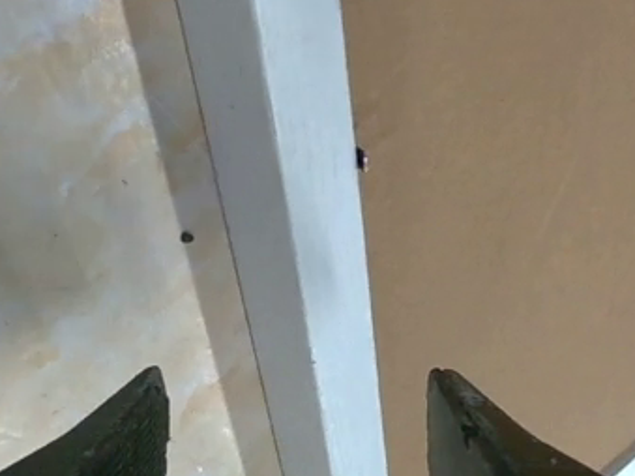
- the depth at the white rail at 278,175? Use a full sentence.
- The photo places the white rail at 278,175 at a depth of 15.0 cm.
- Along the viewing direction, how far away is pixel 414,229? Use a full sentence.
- Pixel 414,229 is at a depth of 19.3 cm.
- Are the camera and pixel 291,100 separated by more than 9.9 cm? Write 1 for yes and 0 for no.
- 1
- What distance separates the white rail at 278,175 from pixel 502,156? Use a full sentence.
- The estimated distance from pixel 502,156 to the white rail at 278,175 is 7.6 cm.
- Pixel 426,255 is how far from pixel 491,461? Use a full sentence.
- The vector from pixel 491,461 to pixel 426,255 has a length of 10.4 cm.
